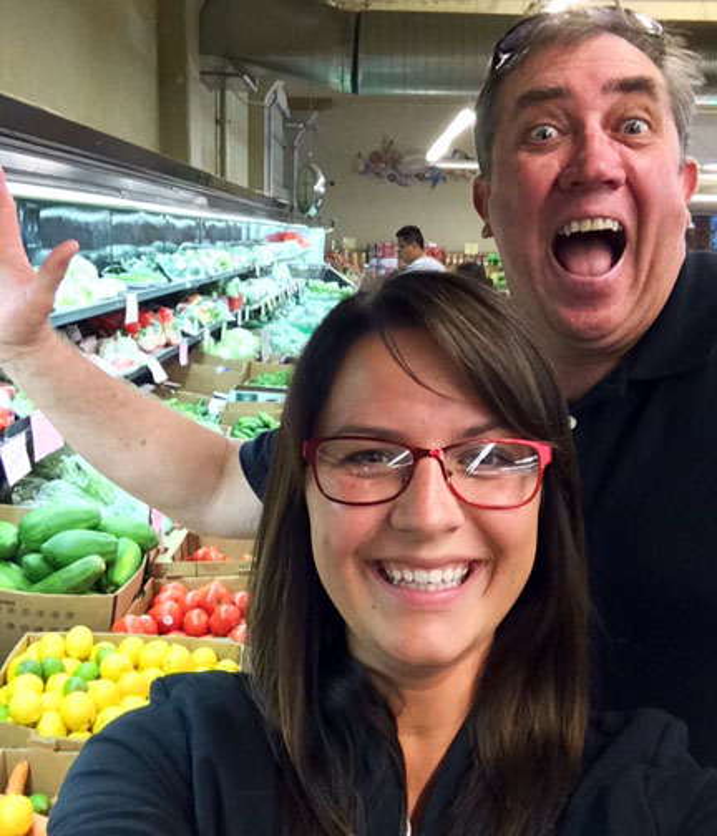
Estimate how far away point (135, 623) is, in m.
2.35
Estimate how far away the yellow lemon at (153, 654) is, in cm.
214.5
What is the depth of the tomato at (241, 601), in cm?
251.6
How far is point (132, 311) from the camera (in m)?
3.27
